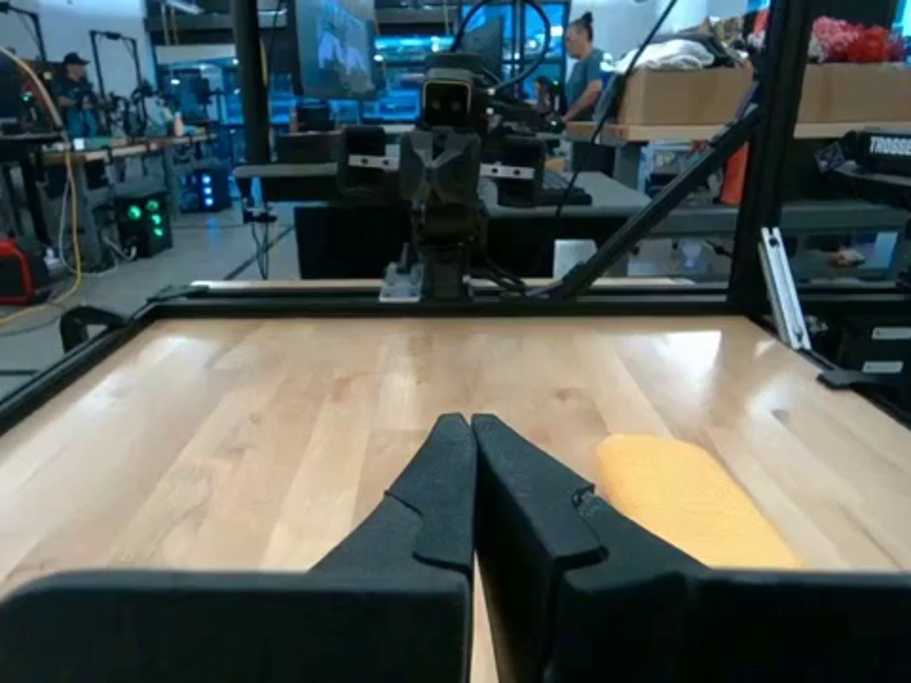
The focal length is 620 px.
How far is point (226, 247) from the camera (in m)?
4.26
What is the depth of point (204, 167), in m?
4.76
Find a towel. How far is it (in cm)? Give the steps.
Position in the image: (687, 505)
Endpoints: (595, 461), (783, 539)
Apparent size = sqrt((783 - 595)^2 + (539 - 461)^2) = 204 px
True size ≈ 12.0 cm
Depth = focal length * true size / apparent size = 620 * 12.0 / 204 = 36.5 cm
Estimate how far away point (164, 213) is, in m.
4.13
